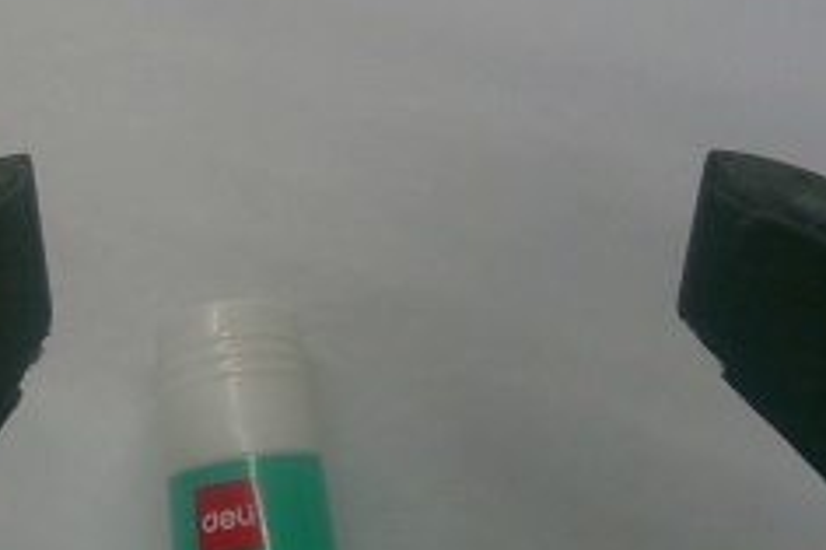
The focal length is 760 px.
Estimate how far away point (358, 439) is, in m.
0.139
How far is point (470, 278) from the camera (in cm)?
15.2
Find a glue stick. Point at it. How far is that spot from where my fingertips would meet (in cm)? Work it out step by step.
Where the fingertips would meet: at (370, 240), depth ≈ 11.2 cm
Glue stick: at (246, 488), depth ≈ 11.1 cm
Forward = object depth − fingertip depth = 11.1 − 11.2 = -0.1 cm
Right of the fingertips ≈ -1.8 cm
Down from the fingertips ≈ 3.6 cm
Total distance = √(forward² + right² + down²) = √((-0.1)² + (-1.8)² + 3.6²) = 4.0 cm
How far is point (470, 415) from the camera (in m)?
0.139
